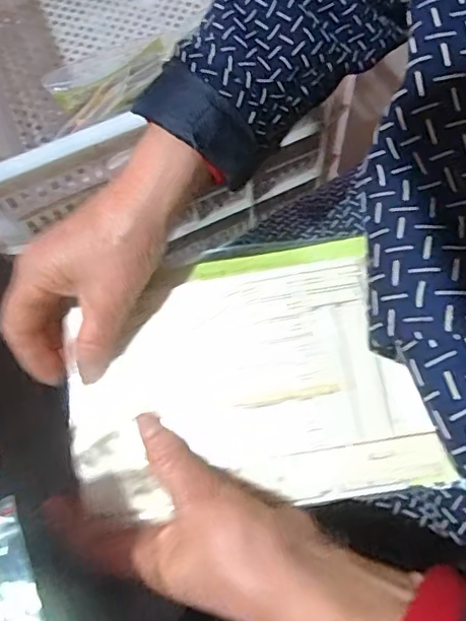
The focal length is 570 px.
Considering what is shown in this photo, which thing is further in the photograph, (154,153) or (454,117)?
(154,153)

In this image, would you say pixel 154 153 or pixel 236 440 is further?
pixel 236 440

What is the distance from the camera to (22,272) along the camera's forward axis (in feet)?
1.046

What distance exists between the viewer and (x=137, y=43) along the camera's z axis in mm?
840

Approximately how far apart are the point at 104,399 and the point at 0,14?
2.677 ft

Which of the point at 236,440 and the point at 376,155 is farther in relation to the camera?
the point at 236,440

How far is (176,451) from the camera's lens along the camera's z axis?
32.4 cm

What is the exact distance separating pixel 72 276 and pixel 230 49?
0.492 ft

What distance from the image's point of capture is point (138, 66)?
59.3 centimetres

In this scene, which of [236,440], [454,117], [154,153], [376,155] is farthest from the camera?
[236,440]

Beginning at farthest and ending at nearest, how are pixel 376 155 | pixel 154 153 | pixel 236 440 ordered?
pixel 236 440 > pixel 154 153 > pixel 376 155

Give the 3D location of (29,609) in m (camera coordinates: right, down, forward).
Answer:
(-0.077, 0.110, 0.244)

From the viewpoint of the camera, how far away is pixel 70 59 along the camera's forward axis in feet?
2.727

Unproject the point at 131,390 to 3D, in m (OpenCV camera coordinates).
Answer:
(-0.059, 0.042, 0.347)

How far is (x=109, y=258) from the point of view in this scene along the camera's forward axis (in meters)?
0.302

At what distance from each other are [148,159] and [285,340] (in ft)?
0.427

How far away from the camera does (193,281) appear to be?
0.349 meters

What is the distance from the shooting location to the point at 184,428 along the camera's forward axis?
34.1 cm

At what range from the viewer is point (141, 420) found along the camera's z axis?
33.4 centimetres

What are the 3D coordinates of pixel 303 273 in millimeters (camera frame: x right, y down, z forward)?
(42, -25, 338)

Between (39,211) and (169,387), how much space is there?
242mm

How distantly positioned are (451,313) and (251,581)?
177 millimetres

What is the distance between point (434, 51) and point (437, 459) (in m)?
0.219
